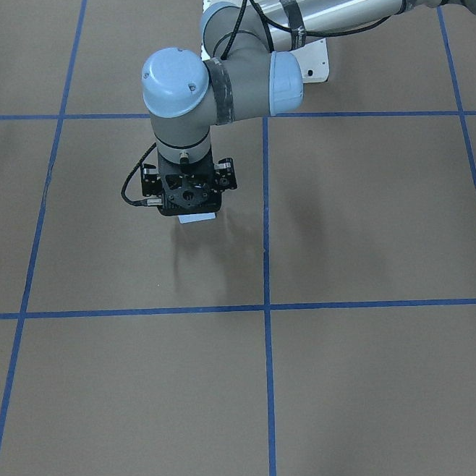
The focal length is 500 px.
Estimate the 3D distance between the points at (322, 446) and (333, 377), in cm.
10.4
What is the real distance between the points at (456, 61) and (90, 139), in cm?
77.4
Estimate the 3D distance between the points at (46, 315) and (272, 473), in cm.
44.0
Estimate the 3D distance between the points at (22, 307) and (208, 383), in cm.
33.2
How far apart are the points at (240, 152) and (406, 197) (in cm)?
32.7
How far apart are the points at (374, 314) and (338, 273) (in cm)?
9.2
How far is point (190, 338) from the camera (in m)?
0.808
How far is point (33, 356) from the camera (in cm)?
78.3
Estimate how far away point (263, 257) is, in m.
0.873
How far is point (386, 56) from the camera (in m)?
1.082
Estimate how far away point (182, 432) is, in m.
0.750
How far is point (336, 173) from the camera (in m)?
0.954
